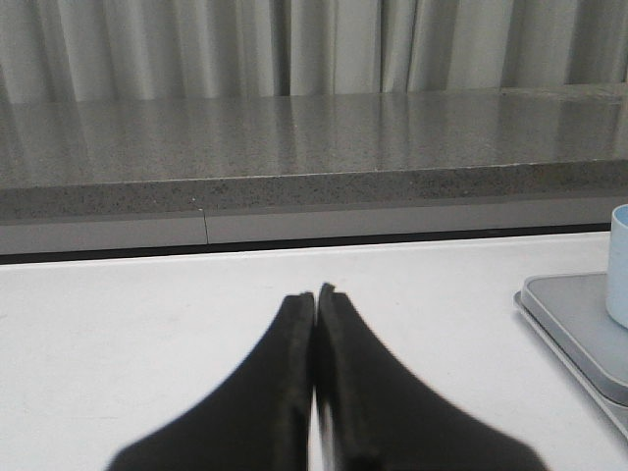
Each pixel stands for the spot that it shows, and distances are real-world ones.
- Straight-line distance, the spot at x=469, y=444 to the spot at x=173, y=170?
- Straight line: 56.4 cm.
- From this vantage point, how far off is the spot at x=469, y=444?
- Maybe 6.0 cm.
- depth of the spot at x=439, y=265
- Its depth is about 54.8 cm.
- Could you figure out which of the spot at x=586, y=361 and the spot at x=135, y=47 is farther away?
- Probably the spot at x=135, y=47.
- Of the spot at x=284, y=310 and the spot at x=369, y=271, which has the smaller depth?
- The spot at x=284, y=310, it seems.
